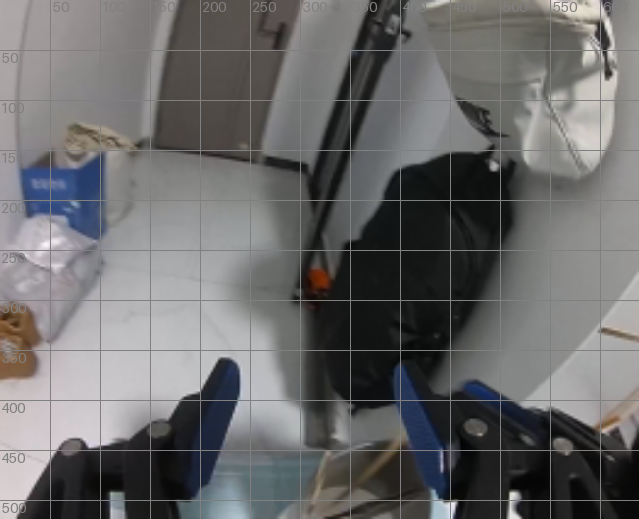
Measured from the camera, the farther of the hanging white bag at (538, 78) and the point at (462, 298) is the point at (462, 298).
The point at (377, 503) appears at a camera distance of 6.9 inches.
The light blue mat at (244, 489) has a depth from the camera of 10.6 inches.
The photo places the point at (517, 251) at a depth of 15.3 inches.
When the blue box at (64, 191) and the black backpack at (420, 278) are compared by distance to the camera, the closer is the black backpack.
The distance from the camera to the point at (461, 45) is 9.2 inches.
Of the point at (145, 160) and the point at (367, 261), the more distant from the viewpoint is the point at (145, 160).
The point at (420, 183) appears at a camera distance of 17.0 inches.
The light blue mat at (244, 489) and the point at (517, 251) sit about 18.2 inches from each other.
